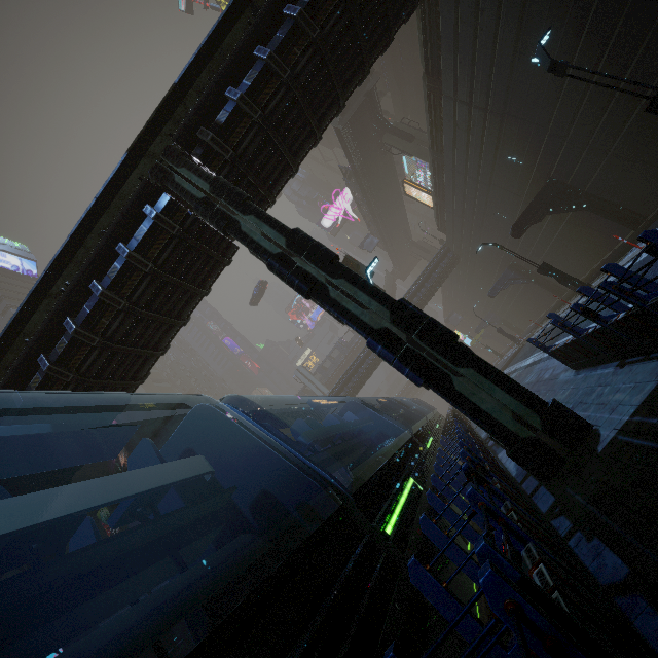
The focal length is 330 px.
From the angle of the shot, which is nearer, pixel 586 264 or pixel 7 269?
pixel 586 264

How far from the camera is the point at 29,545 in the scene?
2367mm

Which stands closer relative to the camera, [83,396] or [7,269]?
[83,396]

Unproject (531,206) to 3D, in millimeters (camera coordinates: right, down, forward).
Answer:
(11197, -6809, 18234)

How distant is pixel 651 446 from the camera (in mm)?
3590

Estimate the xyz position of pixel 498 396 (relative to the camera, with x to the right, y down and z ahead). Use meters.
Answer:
(2.81, 1.12, 5.46)

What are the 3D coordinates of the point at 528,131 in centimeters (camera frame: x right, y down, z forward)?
(1023, -1012, 1683)

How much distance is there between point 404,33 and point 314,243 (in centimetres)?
3447

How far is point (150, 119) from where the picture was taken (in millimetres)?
8867

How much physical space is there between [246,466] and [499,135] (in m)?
21.3

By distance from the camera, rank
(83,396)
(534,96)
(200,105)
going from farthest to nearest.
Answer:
(534,96), (83,396), (200,105)

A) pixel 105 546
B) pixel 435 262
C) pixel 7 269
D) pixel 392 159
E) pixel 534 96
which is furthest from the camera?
pixel 7 269

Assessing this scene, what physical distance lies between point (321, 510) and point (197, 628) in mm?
2411

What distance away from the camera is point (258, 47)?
29.3 feet

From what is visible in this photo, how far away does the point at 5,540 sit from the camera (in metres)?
2.22

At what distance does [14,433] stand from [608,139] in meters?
21.0

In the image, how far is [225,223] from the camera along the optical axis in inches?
322

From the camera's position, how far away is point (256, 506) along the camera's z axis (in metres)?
4.48

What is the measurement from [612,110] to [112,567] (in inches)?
785

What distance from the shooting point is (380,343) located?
6250mm

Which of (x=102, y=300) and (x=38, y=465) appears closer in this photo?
(x=38, y=465)

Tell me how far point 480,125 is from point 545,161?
3.99 metres

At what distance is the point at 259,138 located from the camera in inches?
373
